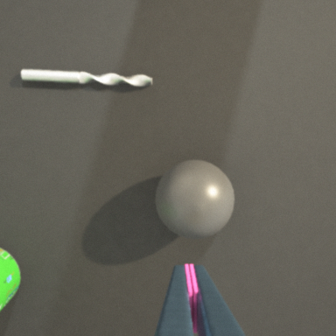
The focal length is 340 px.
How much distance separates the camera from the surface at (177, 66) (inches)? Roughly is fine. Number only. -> 10
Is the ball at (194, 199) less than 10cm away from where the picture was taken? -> No.
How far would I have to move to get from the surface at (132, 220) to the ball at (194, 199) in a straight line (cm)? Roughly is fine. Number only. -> 8
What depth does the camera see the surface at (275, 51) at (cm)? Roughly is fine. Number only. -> 26
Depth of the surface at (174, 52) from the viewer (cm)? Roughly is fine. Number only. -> 26
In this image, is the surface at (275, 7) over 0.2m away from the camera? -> Yes.
